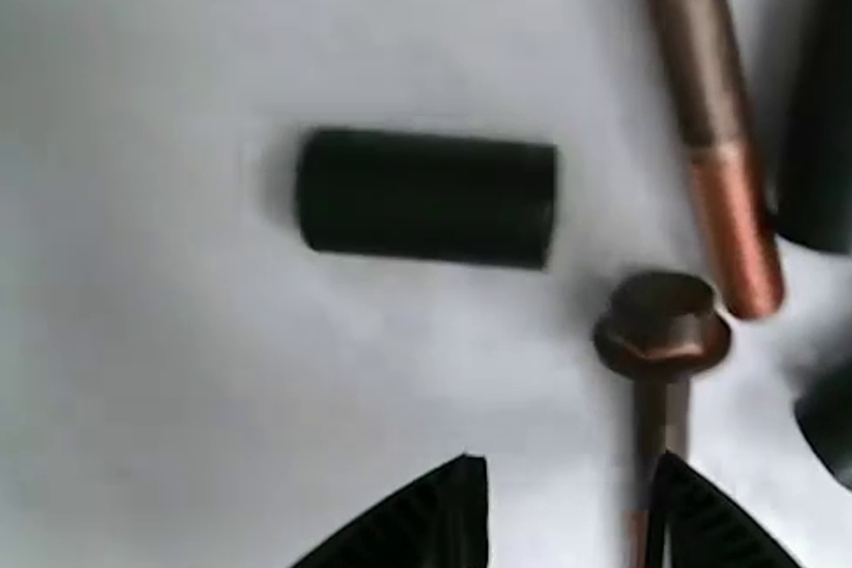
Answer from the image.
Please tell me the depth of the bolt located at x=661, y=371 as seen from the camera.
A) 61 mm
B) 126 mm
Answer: B
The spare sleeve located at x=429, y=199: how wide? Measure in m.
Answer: 0.018 m
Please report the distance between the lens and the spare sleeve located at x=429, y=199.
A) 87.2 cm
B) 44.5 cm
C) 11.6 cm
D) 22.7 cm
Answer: C
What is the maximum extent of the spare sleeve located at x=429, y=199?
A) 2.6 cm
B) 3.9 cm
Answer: B
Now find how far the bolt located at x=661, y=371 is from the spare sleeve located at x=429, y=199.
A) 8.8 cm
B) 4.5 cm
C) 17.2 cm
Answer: B
